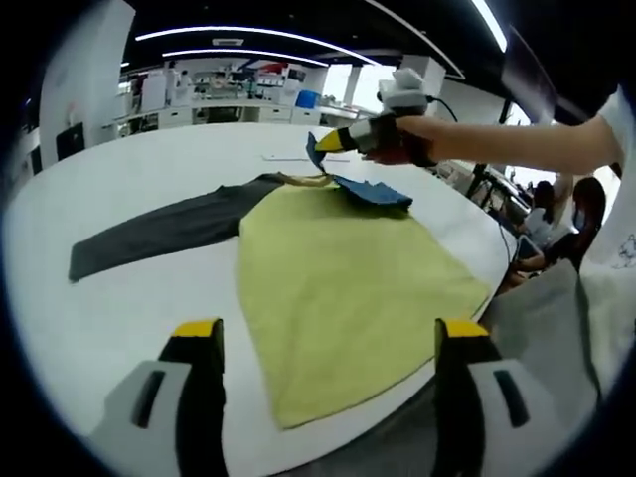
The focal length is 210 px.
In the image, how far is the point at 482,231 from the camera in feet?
1.685

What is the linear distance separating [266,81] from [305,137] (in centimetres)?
595.3

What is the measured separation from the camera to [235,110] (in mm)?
2681

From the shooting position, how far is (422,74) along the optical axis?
3209 millimetres

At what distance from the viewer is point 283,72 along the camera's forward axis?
5.008 m

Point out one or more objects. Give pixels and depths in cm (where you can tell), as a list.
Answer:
- white table (129,298)
- grey sleeve (159,231): 23.5 cm
- blue sleeve (373,191): 49.3 cm
- brown collar (303,180): 45.1 cm
- thin pale strip (298,157): 58.9 cm

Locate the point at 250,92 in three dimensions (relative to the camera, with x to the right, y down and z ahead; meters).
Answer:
(-2.144, -3.897, 4.612)

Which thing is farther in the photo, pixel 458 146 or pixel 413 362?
pixel 458 146

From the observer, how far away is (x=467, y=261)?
1.177 ft

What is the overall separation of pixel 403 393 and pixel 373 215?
0.315 metres

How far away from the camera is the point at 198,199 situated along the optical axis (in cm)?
31.7

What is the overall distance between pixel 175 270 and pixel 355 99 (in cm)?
673.7

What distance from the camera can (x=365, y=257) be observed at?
0.974 feet

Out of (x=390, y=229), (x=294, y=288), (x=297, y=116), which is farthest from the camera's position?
(x=297, y=116)

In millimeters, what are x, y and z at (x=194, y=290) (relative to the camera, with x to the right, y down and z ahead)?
(-147, 64, 191)

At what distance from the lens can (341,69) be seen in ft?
17.604

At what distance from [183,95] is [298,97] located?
1492 mm
